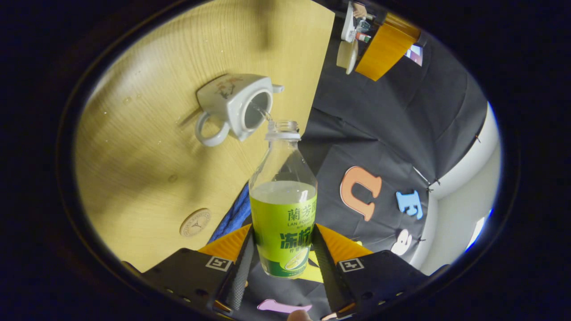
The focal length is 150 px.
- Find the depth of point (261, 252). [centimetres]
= 11.6
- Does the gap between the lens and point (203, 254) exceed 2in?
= yep
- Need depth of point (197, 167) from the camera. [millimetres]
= 222
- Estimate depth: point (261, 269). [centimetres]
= 46.9
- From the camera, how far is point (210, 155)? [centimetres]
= 24.2
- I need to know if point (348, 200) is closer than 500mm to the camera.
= nope
